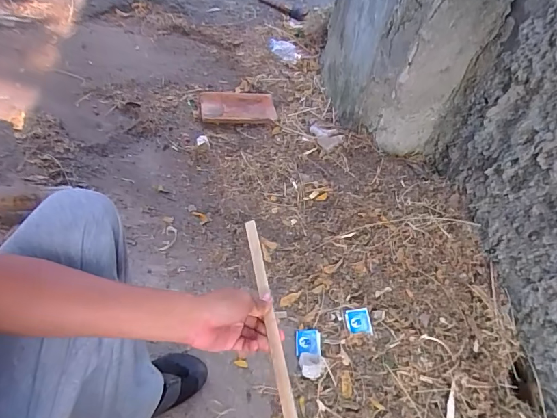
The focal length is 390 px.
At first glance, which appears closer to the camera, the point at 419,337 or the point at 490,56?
the point at 419,337

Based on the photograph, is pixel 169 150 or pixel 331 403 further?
pixel 169 150

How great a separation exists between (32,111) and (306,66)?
1141 millimetres

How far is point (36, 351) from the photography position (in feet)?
1.446

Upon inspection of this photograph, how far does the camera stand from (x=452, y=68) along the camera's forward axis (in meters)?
1.169

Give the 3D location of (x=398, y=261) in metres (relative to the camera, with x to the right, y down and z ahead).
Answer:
(0.334, 0.146, 1.082)

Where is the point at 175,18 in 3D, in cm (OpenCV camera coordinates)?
(-53.3, -98.4, 199.3)

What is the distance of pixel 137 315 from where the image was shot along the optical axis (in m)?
0.447

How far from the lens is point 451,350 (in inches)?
36.44

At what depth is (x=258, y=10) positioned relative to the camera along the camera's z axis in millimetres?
2110

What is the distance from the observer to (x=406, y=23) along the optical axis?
3.671 feet

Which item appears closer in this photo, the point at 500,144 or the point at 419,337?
the point at 419,337

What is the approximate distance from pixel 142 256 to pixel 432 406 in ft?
2.520

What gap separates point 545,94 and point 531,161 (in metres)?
0.165

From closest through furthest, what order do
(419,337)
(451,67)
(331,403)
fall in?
(331,403)
(419,337)
(451,67)

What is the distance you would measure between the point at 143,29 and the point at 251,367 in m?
1.712

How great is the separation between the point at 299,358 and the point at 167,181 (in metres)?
0.683

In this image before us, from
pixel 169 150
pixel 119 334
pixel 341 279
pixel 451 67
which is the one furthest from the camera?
pixel 169 150

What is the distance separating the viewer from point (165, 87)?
1599mm

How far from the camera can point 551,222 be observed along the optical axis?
93.1 cm

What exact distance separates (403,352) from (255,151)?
805 mm

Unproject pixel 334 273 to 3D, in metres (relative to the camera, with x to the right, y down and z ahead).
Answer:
(0.152, 0.176, 1.056)

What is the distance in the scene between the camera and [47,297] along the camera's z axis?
421 mm
